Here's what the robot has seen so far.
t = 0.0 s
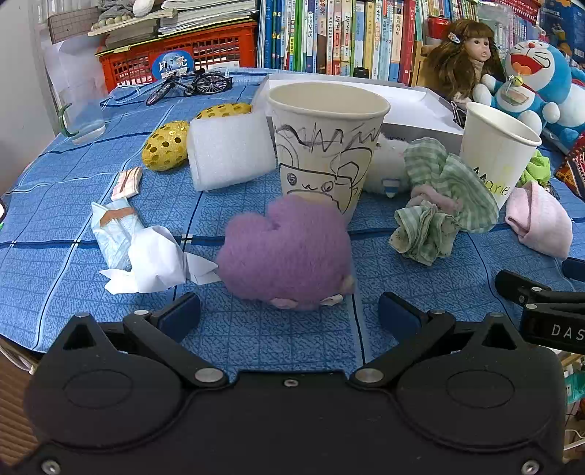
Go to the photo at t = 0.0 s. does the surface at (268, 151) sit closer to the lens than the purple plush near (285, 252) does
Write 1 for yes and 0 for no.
0
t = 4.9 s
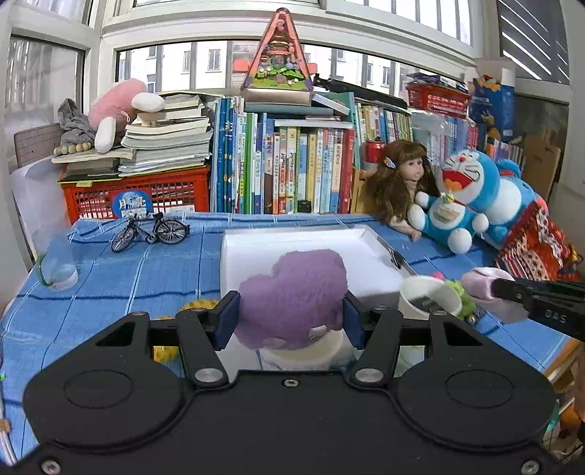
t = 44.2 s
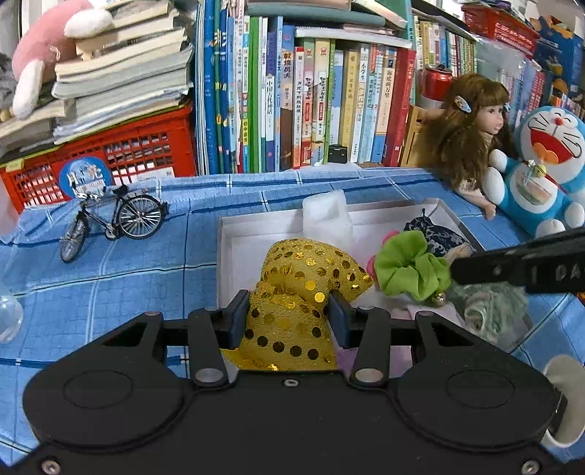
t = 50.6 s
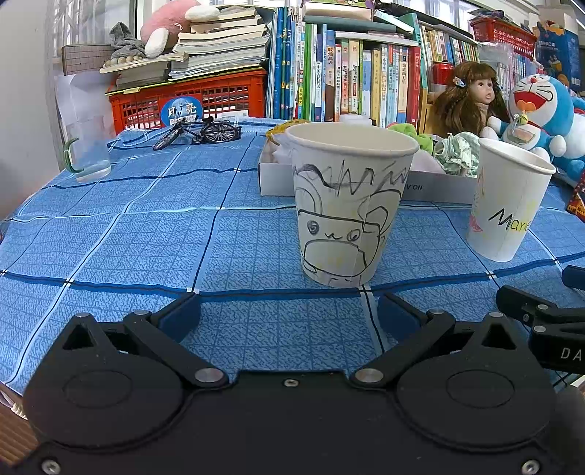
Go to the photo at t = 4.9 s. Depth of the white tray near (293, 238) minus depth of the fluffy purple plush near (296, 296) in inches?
~16.1 in
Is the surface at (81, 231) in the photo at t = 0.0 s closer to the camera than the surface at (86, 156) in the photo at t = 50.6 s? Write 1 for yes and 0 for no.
1
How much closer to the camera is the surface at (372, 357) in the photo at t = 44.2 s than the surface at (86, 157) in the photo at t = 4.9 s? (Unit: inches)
14.5 in
